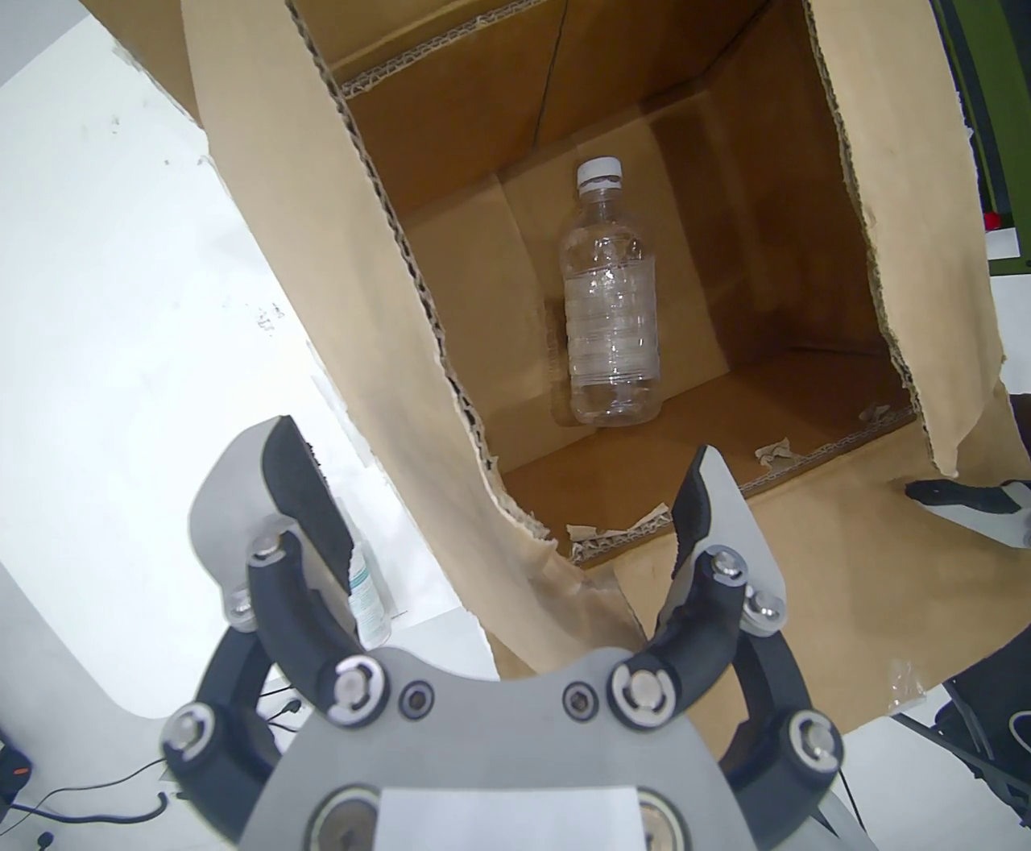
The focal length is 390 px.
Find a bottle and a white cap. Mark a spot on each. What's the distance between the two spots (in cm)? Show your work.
Bottle: pixel (606, 261), depth ≈ 25.8 cm
White cap: pixel (602, 172), depth ≈ 24.5 cm
Difference across the image ≈ 5.4 cm
Depth difference = 25.8 − 24.5 = 1.3 cm
Total distance = √(difference across the image² + depth difference²) = √(5.4² + 1.3²) = 5.6 cm
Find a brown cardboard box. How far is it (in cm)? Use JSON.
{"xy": [792, 146], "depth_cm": 21.6}
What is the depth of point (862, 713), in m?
0.155
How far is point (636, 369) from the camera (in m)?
0.270
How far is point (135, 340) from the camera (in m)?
0.304
